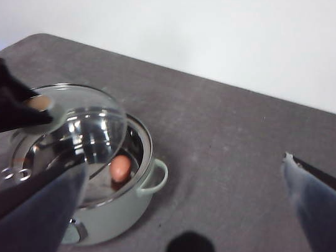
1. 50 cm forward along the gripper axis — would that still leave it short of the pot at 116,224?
No
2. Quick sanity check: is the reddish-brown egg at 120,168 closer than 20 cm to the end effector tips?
No
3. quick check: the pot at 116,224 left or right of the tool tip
My answer: left.
